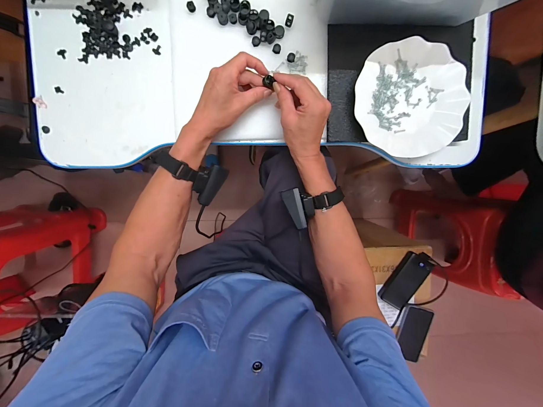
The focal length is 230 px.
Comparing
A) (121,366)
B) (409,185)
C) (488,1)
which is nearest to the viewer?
(121,366)

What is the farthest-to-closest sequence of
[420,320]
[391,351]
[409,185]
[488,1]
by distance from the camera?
1. [409,185]
2. [420,320]
3. [488,1]
4. [391,351]

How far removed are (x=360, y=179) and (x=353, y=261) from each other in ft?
2.529

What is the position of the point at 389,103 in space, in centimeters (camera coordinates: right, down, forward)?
(20.2, -17.2, 39.4)

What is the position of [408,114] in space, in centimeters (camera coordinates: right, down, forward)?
(23.5, -15.4, 39.5)

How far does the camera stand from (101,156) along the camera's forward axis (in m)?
0.412

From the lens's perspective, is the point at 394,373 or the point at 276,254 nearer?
the point at 394,373

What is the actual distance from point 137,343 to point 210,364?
0.263ft

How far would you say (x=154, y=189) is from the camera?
13.53 inches

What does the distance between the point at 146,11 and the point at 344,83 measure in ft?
1.178

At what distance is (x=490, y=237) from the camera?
2.147ft

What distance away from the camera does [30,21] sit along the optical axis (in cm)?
38.9

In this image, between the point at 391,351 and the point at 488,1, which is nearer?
the point at 391,351

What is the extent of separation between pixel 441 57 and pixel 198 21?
1.332ft

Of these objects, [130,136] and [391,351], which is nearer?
[391,351]

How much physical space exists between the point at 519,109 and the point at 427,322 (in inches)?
22.19

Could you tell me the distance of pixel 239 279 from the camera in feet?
1.385

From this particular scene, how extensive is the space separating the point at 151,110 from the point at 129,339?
0.352 m

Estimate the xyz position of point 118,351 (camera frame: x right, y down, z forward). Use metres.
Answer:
(-0.153, 0.149, 0.231)

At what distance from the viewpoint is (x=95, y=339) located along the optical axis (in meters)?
0.225

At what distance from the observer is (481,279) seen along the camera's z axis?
682 mm

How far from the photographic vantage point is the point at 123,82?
0.401 m

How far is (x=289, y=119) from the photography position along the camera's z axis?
1.132 feet
